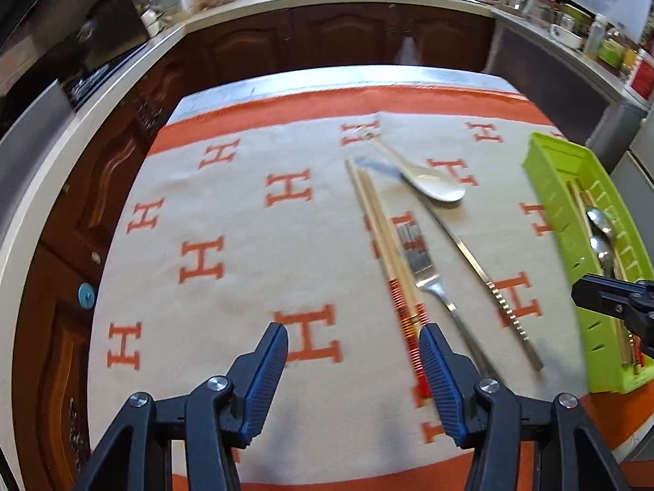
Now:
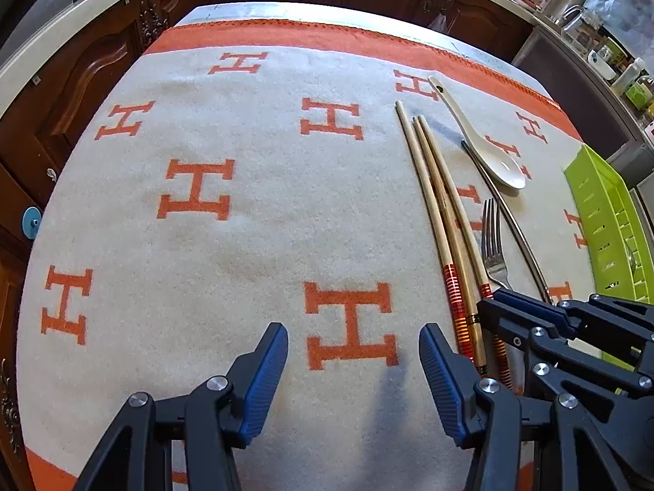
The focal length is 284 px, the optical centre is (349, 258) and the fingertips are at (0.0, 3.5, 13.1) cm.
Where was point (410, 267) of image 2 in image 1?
[350, 289]
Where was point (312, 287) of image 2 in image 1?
[278, 314]
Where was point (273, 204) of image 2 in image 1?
[250, 262]
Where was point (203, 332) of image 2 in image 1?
[213, 352]
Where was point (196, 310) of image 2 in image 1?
[208, 338]
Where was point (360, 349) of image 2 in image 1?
[313, 352]
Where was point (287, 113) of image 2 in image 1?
[256, 191]
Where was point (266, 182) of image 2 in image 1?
[245, 248]
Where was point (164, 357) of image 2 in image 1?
[189, 372]
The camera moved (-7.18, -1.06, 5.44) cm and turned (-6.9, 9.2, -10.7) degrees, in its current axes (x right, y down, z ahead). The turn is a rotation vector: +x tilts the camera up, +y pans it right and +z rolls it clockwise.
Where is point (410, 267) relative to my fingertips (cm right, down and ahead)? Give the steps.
Match in image 1: (350, 289)
Lens distortion: small
With the camera's turn undone = (350, 289) rotated by (6.9, -9.2, 10.7) degrees = (302, 250)
Parallax in x = 302 - 410 = -108 px
Pixels from centre = 302 - 349 = -47 px
Depth = (focal length * move right - pixels from centre * move ahead) / parallax = (284 * (-7.18) - (-47) * 5.44) / (-108) = (-2039.12 - (-255.68)) / (-108) = -1783.44 / (-108) = 16.5 cm
Right of the camera = (x - centre x) * depth / focal length = (410 - 349) * 16.5 / 284 = 3.5 cm
Down from the camera = (y - centre y) * depth / focal length = (267 - 258) * 16.5 / 284 = 0.5 cm
From the fingertips = (right, down, depth) - fingertips = (3.5, 0.5, 16.5) - (0.0, 3.5, 13.1) = (3.5, -3.0, 3.4) cm
Is that point where the fingertips would close? no
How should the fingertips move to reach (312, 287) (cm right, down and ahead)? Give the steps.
Match in image 1: (278, 314)
Lens distortion: small
With the camera's turn undone = (278, 314) rotated by (6.9, -9.2, 10.7) degrees = (222, 262)
Parallax in x = 222 - 312 = -90 px
Pixels from centre = 222 - 349 = -127 px
Depth = (focal length * move right - pixels from centre * move ahead) / parallax = (284 * (-7.18) - (-127) * 5.44) / (-90) = (-2039.12 - (-690.88)) / (-90) = -1348.24 / (-90) = 15.0 cm
Right of the camera = (x - centre x) * depth / focal length = (312 - 349) * 15.0 / 284 = -2.0 cm
Down from the camera = (y - centre y) * depth / focal length = (287 - 258) * 15.0 / 284 = 1.5 cm
From the fingertips = (right, down, depth) - fingertips = (-2.0, 1.5, 15.0) - (0.0, 3.5, 13.1) = (-2.0, -2.0, 1.9) cm
Is that point where the fingertips would close? no
